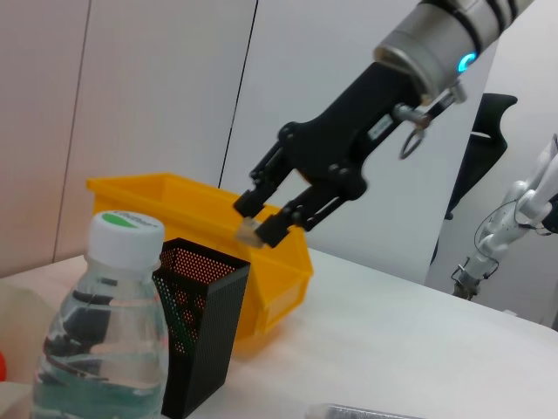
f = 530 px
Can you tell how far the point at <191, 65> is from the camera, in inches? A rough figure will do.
30 in.
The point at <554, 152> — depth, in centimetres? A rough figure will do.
198 cm.
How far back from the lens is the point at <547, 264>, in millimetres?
2298 mm.
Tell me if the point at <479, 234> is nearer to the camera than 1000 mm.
No.
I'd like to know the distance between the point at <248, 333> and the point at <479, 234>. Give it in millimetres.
1756 mm.
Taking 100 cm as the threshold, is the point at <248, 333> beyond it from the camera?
No.
